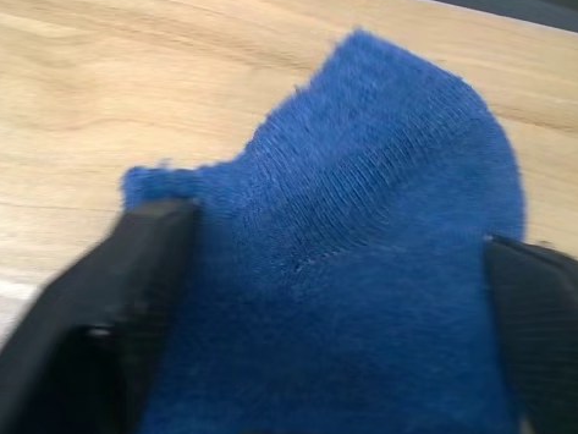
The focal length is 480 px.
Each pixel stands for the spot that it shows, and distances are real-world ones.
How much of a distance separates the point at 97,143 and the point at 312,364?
0.282ft

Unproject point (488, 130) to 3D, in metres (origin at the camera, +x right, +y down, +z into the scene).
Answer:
(0.049, -0.021, 0.115)

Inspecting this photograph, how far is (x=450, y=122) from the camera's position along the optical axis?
0.11 meters

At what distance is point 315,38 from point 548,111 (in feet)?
0.25

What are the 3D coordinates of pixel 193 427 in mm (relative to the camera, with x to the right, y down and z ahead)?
(-17, 38, 87)

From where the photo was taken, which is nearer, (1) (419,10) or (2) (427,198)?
(2) (427,198)

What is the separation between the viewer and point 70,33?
149 mm

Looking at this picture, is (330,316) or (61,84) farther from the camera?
(61,84)

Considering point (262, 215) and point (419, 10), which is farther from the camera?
point (419, 10)

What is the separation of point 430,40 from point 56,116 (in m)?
0.12

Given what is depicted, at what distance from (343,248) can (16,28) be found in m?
0.13

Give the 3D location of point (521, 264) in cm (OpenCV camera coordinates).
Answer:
(4.3, 0.9, 8.6)

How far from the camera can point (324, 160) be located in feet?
0.35

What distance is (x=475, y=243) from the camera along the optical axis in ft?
0.34

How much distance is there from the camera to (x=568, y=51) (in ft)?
0.49

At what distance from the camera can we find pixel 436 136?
0.11 m

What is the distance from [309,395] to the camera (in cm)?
9.2

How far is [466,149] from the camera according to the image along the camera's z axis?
0.367 feet

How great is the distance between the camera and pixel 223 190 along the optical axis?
104mm

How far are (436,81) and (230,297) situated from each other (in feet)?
0.24

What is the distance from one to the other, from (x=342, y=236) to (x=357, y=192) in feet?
0.03
